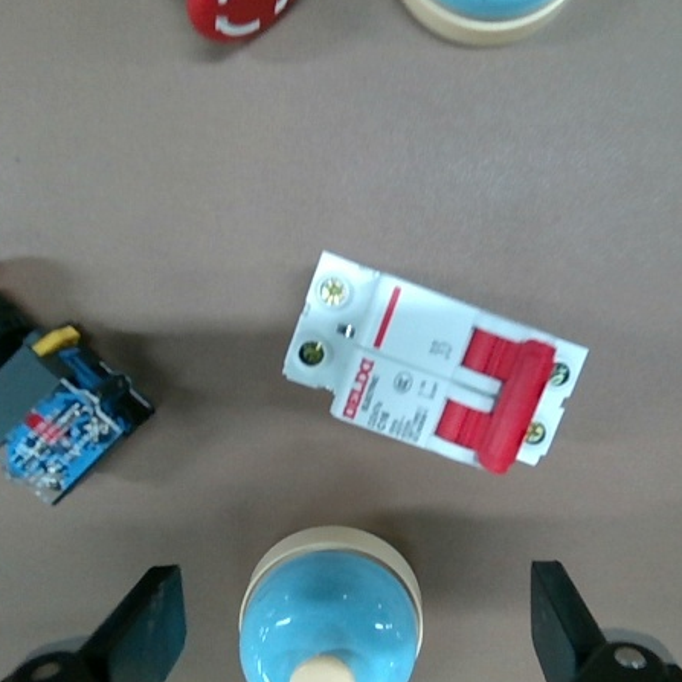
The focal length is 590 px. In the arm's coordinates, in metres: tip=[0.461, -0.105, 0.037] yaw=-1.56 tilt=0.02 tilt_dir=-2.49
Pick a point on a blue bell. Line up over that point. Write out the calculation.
Blue bell: pixel (328, 633)
Going straight down, the gripper lands at: (362, 512)
Offset right in the image ≈ -0.010 m
Offset up in the image ≈ -0.025 m
Image right, in the arm's axes = (cos(yaw), sin(yaw)) = (cos(-1.56), sin(-1.56)) = (0.011, -1.000)
Image up, in the arm's axes = (-sin(yaw), cos(yaw)) = (1.000, 0.011)
Move = offset right * image right + offset up * image up = -0.010 * (0.011, -1.000) + (-0.025) * (1.000, 0.011) = (-0.025, 0.010) m
Target = tip + move = (0.461, -0.105) + (-0.025, 0.010) = (0.436, -0.095) m
Distance to move = sqrt((-0.025)^2 + 0.010^2) = 0.027 m
Already lined up (within 0.02 m)? 0.027 >= 0.02, so no
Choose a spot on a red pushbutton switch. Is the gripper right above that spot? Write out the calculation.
Red pushbutton switch: pixel (11, 388)
Going straight down, the gripper lands at: (362, 512)
Offset right in the image ≈ -0.100 m
Offset up in the image ≈ 0.052 m
Image right, in the arm's axes = (cos(yaw), sin(yaw)) = (cos(-1.56), sin(-1.56)) = (0.011, -1.000)
Image up, in the arm's axes = (-sin(yaw), cos(yaw)) = (1.000, 0.011)
Move = offset right * image right + offset up * image up = -0.100 * (0.011, -1.000) + 0.052 * (1.000, 0.011) = (0.051, 0.101) m
Target = tip + move = (0.461, -0.105) + (0.051, 0.101) = (0.512, -0.004) m
Distance to move = sqrt(0.051^2 + 0.101^2) = 0.113 m
Lined up (within 0.02 m)? 0.113 >= 0.02, so no
